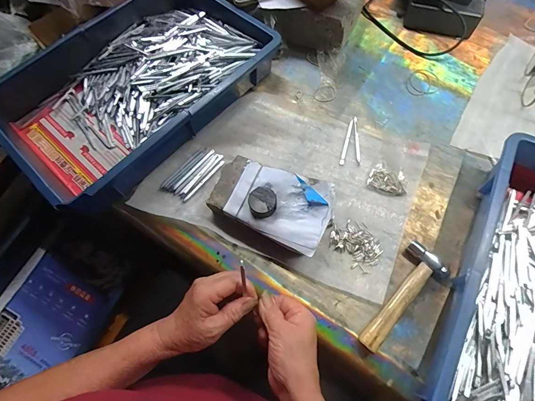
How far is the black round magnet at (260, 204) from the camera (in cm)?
44.9
